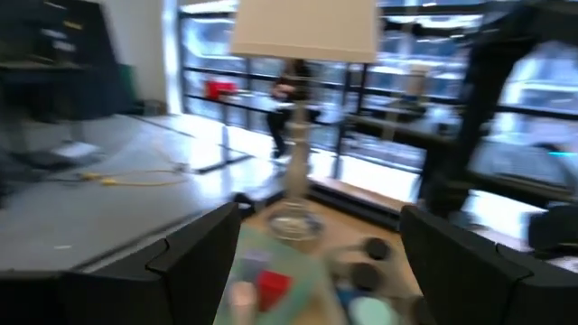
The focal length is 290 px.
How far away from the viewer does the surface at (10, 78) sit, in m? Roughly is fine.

2.4 meters

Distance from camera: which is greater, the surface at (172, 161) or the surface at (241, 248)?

the surface at (172, 161)

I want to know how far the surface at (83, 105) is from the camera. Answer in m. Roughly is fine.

4.2 meters

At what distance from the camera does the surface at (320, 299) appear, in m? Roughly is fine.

0.5 meters

